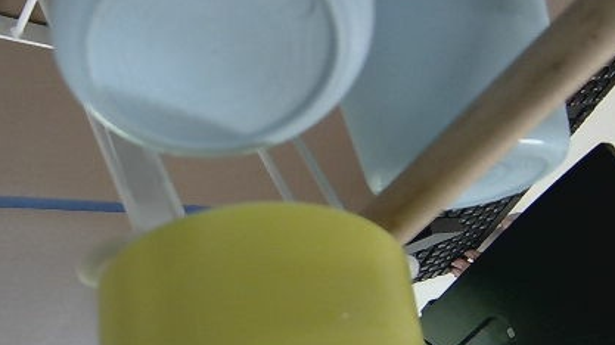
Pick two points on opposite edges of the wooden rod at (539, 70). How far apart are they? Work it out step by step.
Actual size ≈ 1.2 cm
Endpoints: (523, 54), (566, 96)
Size in pixels = √((566 − 523)² + (96 − 54)²) = 60 px
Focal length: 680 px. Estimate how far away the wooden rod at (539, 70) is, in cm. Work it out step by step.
Depth = focal length × actual size ÷ size in pixels = 680 × 1.2 ÷ 60 = 13.6 cm
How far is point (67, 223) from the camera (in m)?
0.42
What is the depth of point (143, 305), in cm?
11.4
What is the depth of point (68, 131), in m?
0.36
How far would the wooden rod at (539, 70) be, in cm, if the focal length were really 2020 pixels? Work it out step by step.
Depth = focal length × actual size ÷ size in pixels = 2020 × 1.2 ÷ 60 = 40.4 cm
